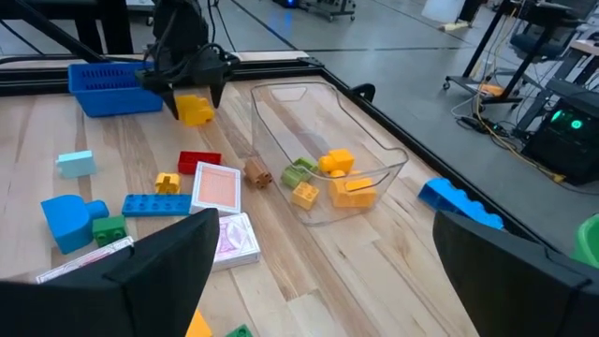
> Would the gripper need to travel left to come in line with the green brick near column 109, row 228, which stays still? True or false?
true
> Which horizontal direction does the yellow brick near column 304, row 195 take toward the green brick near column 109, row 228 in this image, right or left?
left
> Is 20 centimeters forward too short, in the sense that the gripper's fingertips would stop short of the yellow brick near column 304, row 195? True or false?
true
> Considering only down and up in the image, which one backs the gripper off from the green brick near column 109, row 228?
up
